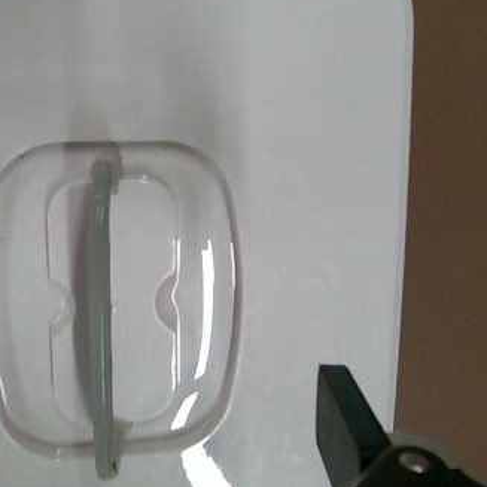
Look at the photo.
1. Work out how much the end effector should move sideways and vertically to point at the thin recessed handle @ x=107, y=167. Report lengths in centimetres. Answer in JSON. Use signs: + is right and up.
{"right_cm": -1.8, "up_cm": 6.1}
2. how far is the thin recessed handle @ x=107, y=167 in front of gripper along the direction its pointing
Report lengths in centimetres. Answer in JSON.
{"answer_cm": 5.6}
